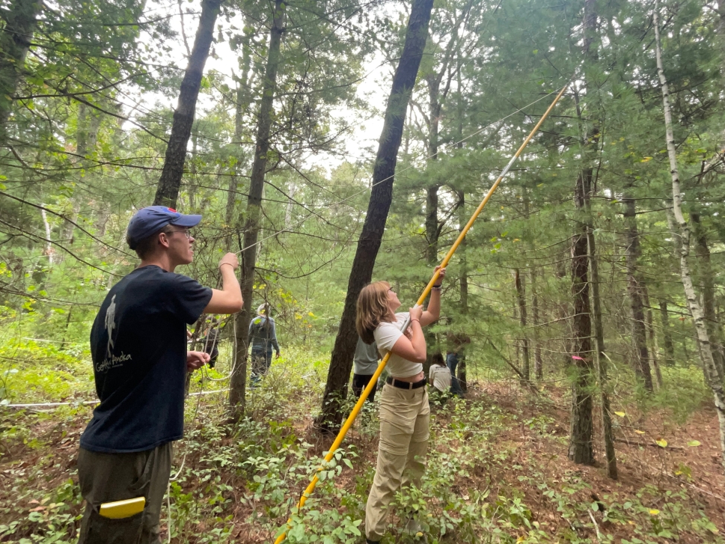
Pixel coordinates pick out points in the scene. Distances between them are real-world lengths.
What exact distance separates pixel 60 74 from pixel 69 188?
1430 mm

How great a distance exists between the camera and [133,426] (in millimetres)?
1487

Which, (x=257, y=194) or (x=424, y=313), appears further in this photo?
(x=257, y=194)

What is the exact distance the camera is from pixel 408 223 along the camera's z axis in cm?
921

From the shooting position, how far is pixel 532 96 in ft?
17.8

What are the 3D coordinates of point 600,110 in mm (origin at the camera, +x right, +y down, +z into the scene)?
(2793, -1894, 3832)

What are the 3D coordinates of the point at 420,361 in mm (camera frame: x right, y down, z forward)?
(468, 718, 2678)

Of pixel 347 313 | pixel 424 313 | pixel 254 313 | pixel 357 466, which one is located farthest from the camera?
pixel 254 313

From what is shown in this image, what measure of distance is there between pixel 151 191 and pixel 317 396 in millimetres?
4511

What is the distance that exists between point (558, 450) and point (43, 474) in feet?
21.7

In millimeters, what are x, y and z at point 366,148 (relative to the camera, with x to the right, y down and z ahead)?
(79, -2307, 6231)

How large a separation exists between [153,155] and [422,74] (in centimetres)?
480

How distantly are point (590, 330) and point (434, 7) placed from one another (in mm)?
8354

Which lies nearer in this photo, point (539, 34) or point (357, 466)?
point (357, 466)

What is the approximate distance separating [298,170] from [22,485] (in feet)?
15.5

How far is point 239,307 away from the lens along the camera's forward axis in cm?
177

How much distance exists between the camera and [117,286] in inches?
63.2

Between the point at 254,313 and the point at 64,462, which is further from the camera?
the point at 254,313

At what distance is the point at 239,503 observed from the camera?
3368mm

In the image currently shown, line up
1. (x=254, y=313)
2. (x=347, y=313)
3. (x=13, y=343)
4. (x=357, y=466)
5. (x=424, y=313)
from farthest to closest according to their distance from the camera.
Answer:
1. (x=13, y=343)
2. (x=254, y=313)
3. (x=347, y=313)
4. (x=357, y=466)
5. (x=424, y=313)

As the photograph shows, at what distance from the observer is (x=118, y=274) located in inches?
190

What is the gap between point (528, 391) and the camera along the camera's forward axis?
6934 mm

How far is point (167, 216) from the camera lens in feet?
5.90
